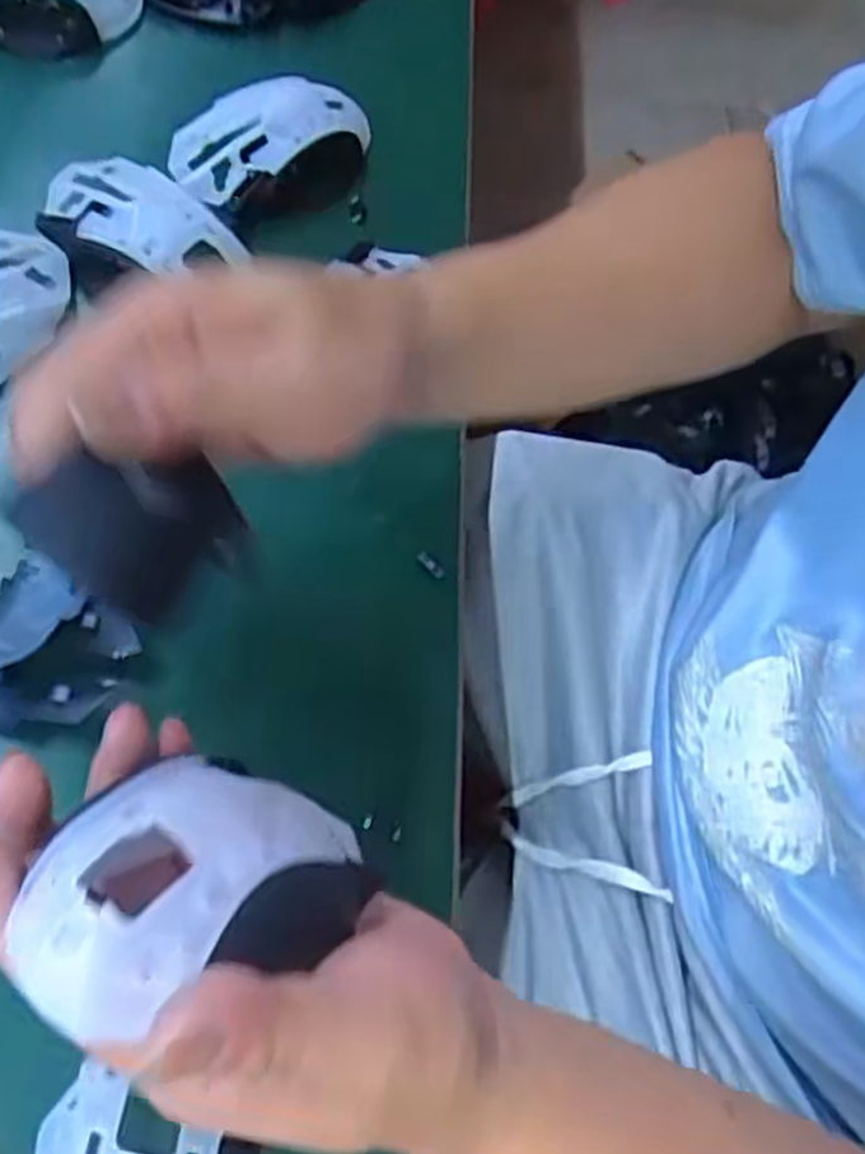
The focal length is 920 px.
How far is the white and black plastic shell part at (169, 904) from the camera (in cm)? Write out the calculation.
Endpoints: (6, 975), (355, 830)
True span ~ 9.8 cm
Apparent span = sqrt((355 - 6)**2 + (975 - 830)**2) = 378 px
Distance from the camera = focal length * true span / apparent span = 920 * 9.8 / 378 = 23.9 cm
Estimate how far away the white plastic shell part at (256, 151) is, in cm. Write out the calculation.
Endpoints: (168, 151), (369, 151)
True span ~ 10.7 cm
Apparent span = 369 - 168 = 201 px
Distance from the camera = focal length * true span / apparent span = 920 * 10.7 / 201 = 49.0 cm
